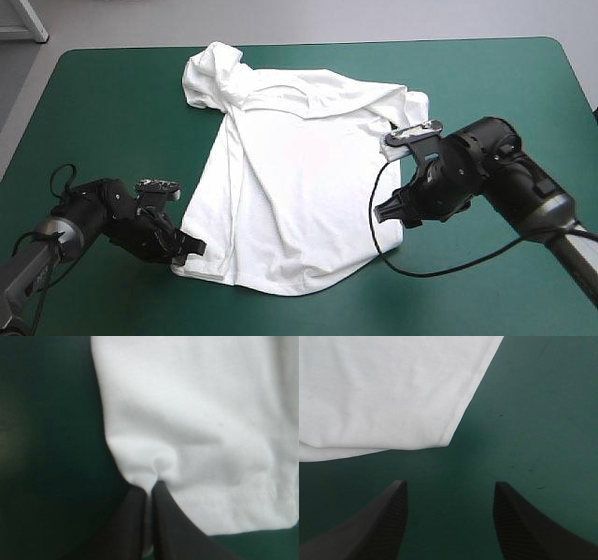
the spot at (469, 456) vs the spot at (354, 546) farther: the spot at (469, 456)
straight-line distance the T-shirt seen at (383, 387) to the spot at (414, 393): 3.3cm
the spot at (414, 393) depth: 24.4cm
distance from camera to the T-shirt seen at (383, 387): 24.2cm
